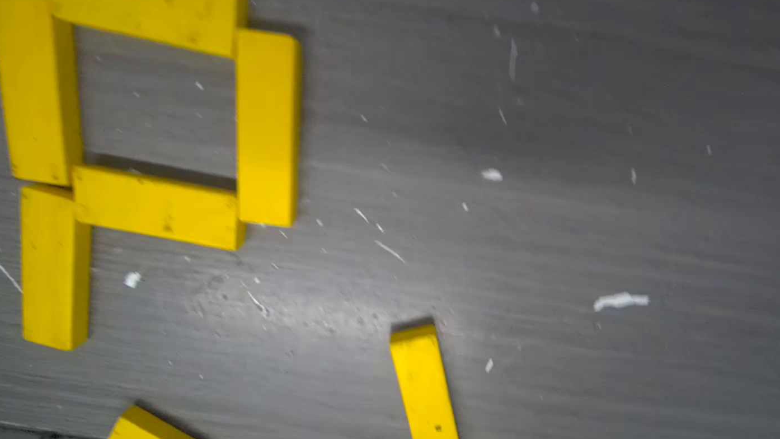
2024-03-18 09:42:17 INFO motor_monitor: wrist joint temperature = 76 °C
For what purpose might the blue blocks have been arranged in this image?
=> The blocks are yellow, not blue; their purpose is unclear.
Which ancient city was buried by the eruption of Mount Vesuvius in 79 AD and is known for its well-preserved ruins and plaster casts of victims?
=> Pompeii
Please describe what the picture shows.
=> Several yellow rectangular blocks lie on a scuffed grey surface, with some arranged in a shape resembling the letter P and white marks or scraps scattered nearby.
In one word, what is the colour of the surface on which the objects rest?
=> Grey
Can I get the width of the building blocks at [154, 209]?
=> 3.1 cm
I need the length of the building blocks at [154, 209].
=> 9.6 cm
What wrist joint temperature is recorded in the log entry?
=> 76 °C
